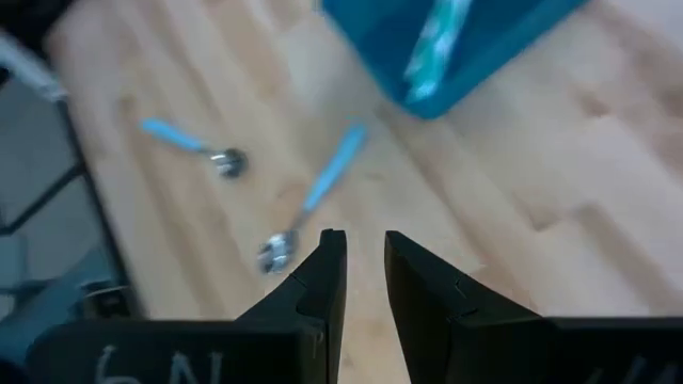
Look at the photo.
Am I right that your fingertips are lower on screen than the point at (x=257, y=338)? No.
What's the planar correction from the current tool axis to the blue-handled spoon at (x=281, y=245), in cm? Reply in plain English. To center the blue-handled spoon at (x=281, y=245) on the tool axis, the gripper moves 6.3 centimeters to the left and 10.0 centimeters down.
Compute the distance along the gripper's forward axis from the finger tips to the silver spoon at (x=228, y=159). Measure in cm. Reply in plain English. To be level with the silver spoon at (x=228, y=159), the gripper must still advance 23.9 centimeters.
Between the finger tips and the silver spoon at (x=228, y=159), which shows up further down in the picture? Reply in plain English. In the picture, the finger tips appear further down.
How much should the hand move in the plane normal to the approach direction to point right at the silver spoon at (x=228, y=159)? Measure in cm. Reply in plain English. Aligning the claw with the silver spoon at (x=228, y=159) in the gripper's own frame takes 12.1 centimeters to the left and 3.7 centimeters down.
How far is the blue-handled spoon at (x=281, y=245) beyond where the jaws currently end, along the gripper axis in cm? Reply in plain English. For the fingertips to be even with the blue-handled spoon at (x=281, y=245), the arm must advance 17.8 centimeters.
